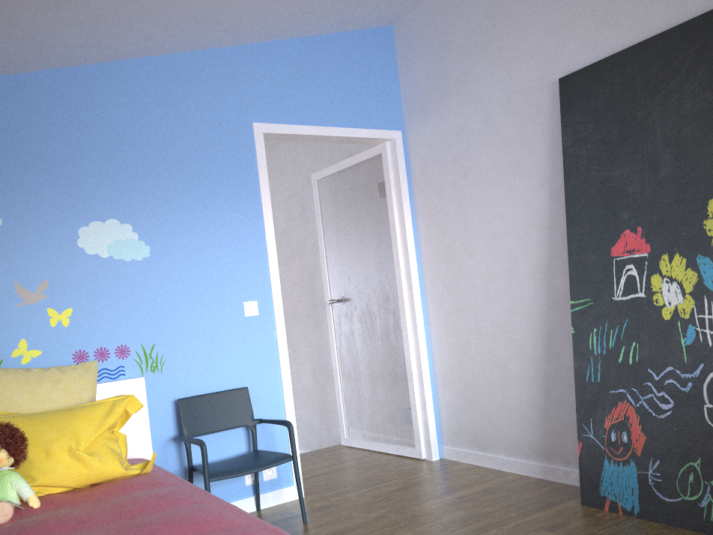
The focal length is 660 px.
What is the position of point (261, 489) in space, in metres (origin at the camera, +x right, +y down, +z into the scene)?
(-0.52, 1.21, 3.56)

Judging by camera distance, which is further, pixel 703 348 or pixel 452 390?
pixel 452 390

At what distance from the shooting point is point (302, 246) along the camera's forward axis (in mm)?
5670

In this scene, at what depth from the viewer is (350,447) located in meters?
4.86

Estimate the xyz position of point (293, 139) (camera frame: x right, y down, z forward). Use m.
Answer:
(-0.38, -0.77, 4.03)

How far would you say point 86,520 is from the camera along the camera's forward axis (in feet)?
6.65

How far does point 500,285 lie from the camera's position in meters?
3.70

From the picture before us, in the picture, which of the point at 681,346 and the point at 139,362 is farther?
the point at 139,362

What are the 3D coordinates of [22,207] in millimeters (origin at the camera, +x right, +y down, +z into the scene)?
(-1555, -276, 3117)

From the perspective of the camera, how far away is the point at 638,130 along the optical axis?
2.85 metres

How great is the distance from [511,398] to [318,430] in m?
2.41

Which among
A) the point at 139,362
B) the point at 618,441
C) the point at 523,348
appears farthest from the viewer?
the point at 523,348

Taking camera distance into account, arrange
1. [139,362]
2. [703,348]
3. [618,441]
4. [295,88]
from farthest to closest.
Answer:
[295,88] > [139,362] > [618,441] > [703,348]

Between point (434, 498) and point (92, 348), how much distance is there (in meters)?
1.87

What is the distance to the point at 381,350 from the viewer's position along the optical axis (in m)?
4.52

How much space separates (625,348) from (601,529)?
76 cm

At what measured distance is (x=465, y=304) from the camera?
3.96m

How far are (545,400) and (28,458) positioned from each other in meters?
2.44

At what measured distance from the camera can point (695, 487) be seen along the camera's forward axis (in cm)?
256

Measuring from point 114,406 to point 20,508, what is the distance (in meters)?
0.53

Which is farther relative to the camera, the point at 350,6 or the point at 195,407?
the point at 350,6

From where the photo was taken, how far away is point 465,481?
362 cm

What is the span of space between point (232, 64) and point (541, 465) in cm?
278
